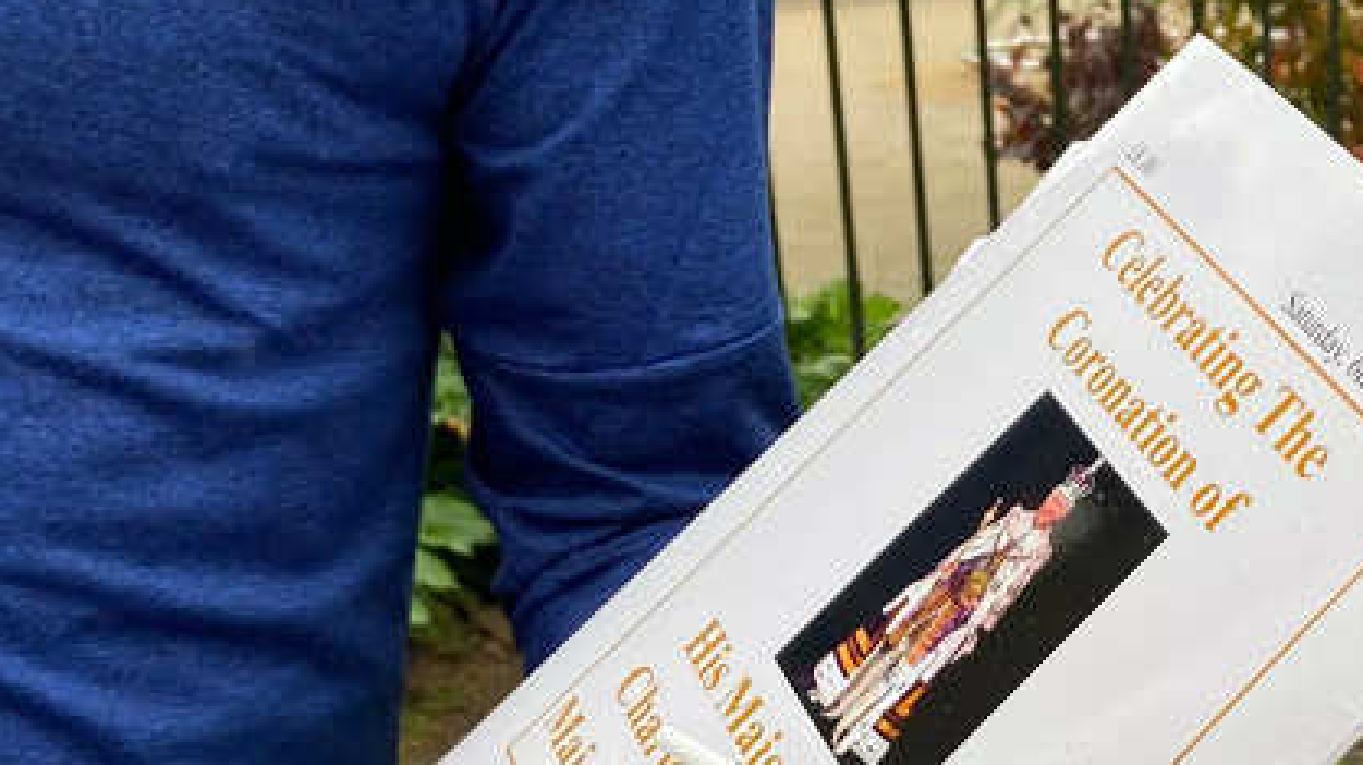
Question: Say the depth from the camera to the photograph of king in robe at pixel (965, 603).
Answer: From the lens, the photograph of king in robe at pixel (965, 603) is about 60 cm away.

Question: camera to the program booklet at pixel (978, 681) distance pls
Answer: The program booklet at pixel (978, 681) appears at a camera distance of 60 cm.

